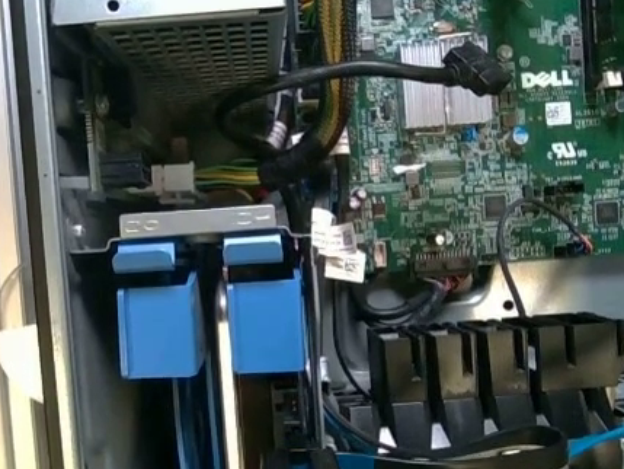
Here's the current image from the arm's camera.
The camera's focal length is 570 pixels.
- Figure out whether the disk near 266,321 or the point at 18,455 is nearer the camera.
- The disk near 266,321.
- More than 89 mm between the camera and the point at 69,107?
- Yes.
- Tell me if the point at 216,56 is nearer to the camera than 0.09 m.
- No.
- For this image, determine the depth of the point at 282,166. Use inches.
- Approximately 9.1 in.
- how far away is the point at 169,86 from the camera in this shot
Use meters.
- Approximately 0.211 m.
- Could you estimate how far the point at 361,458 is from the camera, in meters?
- Approximately 0.156 m.
